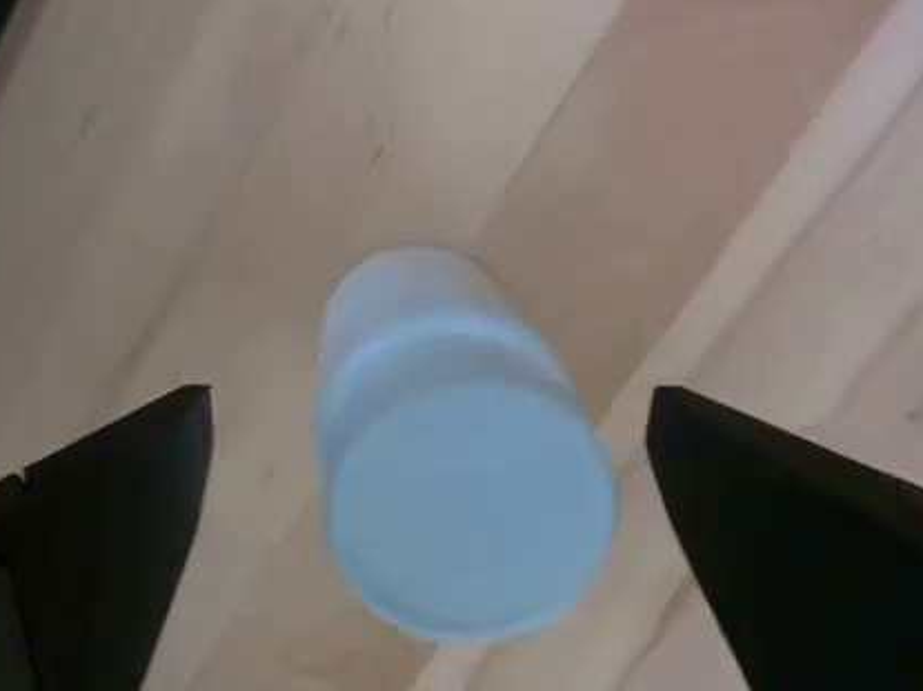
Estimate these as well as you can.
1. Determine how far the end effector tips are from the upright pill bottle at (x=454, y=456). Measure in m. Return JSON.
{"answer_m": 0.027}
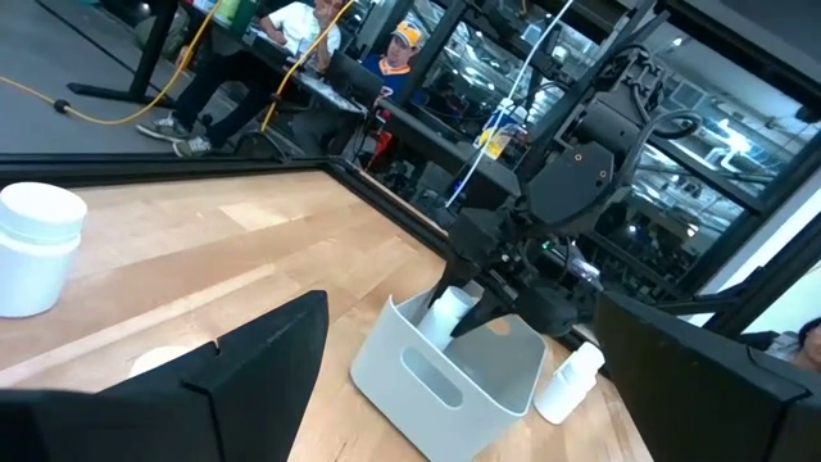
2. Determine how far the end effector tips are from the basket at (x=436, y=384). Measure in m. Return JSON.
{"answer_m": 0.247}
